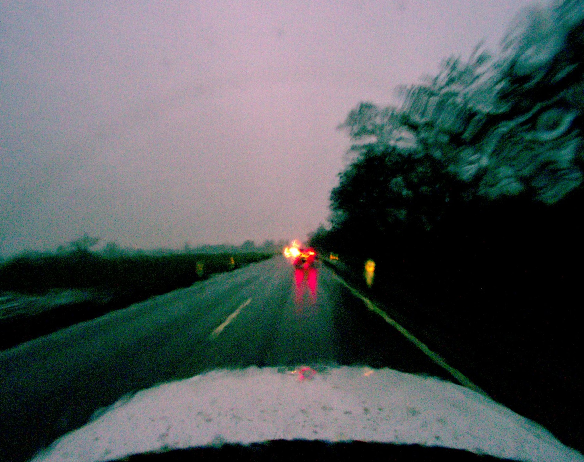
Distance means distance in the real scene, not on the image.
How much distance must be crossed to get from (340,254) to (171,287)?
50.5 ft

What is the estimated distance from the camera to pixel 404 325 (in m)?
6.39

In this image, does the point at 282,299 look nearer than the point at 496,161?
Yes

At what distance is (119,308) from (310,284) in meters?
17.0

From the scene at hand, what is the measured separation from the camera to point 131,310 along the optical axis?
9212 mm

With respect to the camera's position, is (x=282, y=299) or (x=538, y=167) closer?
(x=282, y=299)

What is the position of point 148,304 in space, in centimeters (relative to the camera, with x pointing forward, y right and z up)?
(1017, -458, -233)

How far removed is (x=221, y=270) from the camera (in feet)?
87.6

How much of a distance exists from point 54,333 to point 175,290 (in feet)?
24.9

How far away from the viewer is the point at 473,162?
45.6 ft

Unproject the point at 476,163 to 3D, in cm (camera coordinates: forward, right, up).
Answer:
(1374, 798, 286)

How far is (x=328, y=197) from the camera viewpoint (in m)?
32.3

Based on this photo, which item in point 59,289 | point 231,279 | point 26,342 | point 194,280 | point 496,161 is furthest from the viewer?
point 231,279

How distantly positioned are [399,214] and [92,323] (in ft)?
71.7

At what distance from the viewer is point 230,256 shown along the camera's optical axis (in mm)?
27250

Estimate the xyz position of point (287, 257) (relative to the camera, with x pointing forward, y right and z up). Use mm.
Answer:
(25543, -395, -2141)

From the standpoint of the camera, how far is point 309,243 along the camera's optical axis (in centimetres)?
2549

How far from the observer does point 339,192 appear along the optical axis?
26.7 meters

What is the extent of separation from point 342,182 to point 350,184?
9.94 feet

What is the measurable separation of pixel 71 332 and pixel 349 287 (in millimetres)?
8799

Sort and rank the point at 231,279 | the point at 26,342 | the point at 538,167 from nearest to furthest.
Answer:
the point at 26,342 → the point at 538,167 → the point at 231,279

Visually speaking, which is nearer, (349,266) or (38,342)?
(38,342)

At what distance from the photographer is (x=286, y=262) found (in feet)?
83.8
